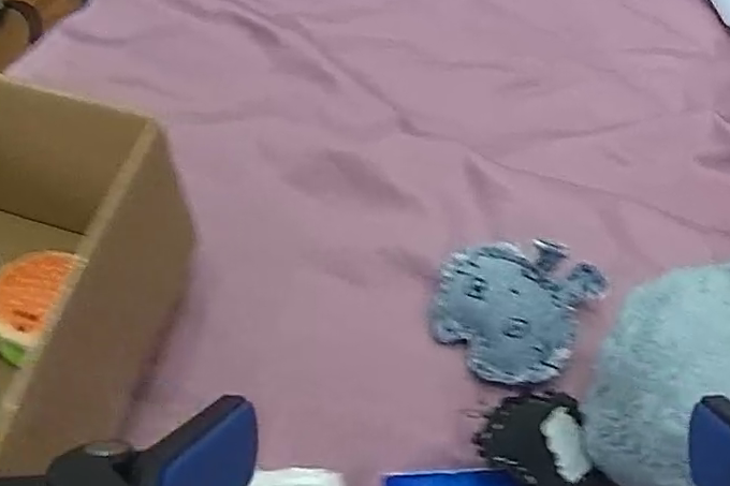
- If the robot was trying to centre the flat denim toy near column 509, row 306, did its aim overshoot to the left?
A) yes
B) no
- A) yes
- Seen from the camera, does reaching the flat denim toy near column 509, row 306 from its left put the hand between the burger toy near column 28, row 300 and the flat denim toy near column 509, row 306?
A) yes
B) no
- A) yes
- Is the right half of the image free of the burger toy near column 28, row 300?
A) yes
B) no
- A) yes
